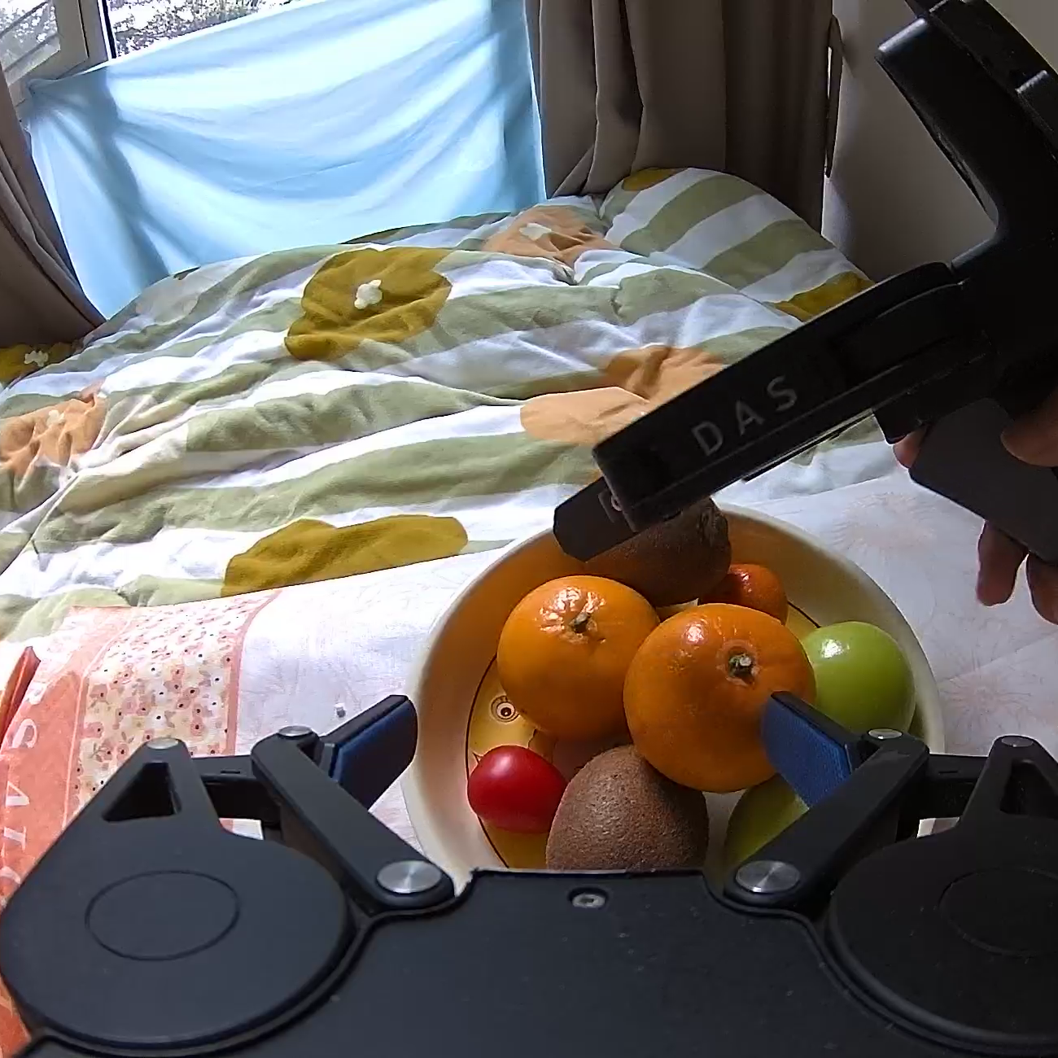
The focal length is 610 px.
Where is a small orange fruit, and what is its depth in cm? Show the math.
Pixel: (568, 640)
Edges: (545, 730), (595, 577)
Apparent span = √((595 − 545)² + (730 − 577)²) = 161 px
Real span ≈ 5.8 cm
Distance = focal length × real span ÷ apparent span = 610 × 5.8 ÷ 161 = 22.0 cm
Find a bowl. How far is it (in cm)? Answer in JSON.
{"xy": [465, 710], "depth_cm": 23.4}
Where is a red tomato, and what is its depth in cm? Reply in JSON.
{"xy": [514, 788], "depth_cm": 19.6}
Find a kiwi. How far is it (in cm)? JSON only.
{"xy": [622, 817], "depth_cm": 17.1}
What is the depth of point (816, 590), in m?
0.25
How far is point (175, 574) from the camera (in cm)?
54.8
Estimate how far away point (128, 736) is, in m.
0.23
